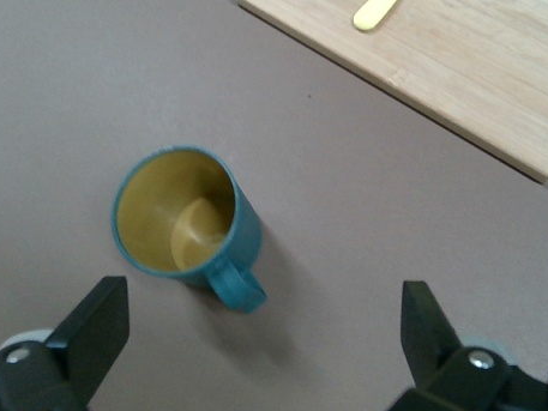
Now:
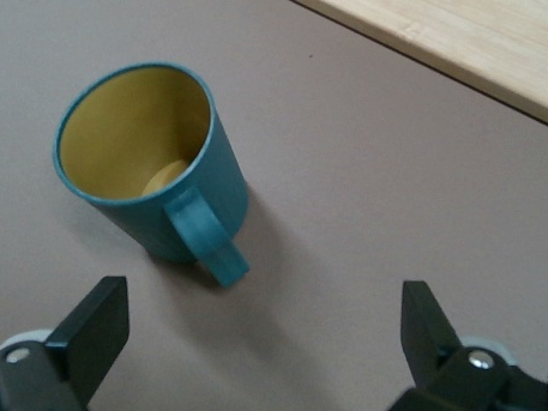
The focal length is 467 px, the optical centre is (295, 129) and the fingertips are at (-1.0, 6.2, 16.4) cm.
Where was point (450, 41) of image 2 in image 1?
[430, 88]
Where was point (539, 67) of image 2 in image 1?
[504, 116]
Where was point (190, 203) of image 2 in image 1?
[223, 269]
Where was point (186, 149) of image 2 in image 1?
[206, 188]
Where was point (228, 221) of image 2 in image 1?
[246, 259]
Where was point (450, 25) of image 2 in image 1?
[431, 72]
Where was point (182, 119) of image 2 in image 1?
[205, 175]
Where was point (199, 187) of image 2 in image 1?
[229, 254]
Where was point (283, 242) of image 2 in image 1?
[291, 268]
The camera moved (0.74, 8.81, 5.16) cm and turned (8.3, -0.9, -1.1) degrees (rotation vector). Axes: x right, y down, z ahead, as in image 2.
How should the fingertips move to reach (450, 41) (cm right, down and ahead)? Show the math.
In image 1: (430, 88)
Lens distortion: small
Corrected for the turn = (430, 88) rotated by (-8.3, 0.9, 1.1) degrees = (438, 158)
Shift in y = 158 - 41 = 117 px
Pixels from centre = 158 - 129 = 29 px
Depth = (focal length * move down - pixels from centre * move ahead) / shift = (467 * 8.81 - 29 * 5.16) / 117 = (4114.27 - 149.64) / 117 = 3964.63 / 117 = 33.9 cm
Right of the camera = (x - centre x) * depth / focal length = (450 - 295) * 33.9 / 467 = 11.3 cm
Down from the camera = (y - centre y) * depth / focal length = (41 - 129) * 33.9 / 467 = -6.4 cm
Offset = (right, down, depth) - fingertips = (11.3, -6.4, 33.9) - (-1.0, 6.2, 16.4) = (12.3, -12.6, 17.5) cm
Between the fingers? no
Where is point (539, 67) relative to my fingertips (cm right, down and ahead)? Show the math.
In image 1: (504, 116)
Lens distortion: small
Corrected for the turn = (504, 116) rotated by (-8.3, 0.9, 1.1) degrees = (514, 188)
Shift in y = 188 - 67 = 121 px
Pixels from centre = 188 - 129 = 59 px
Depth = (focal length * move down - pixels from centre * move ahead) / shift = (467 * 8.81 - 59 * 5.16) / 121 = (4114.27 - 304.44) / 121 = 3809.83 / 121 = 31.5 cm
Right of the camera = (x - centre x) * depth / focal length = (539 - 295) * 31.5 / 467 = 16.5 cm
Down from the camera = (y - centre y) * depth / focal length = (67 - 129) * 31.5 / 467 = -4.2 cm
Offset = (right, down, depth) - fingertips = (16.5, -4.2, 31.5) - (-1.0, 6.2, 16.4) = (17.5, -10.4, 15.1) cm
Between the fingers? no
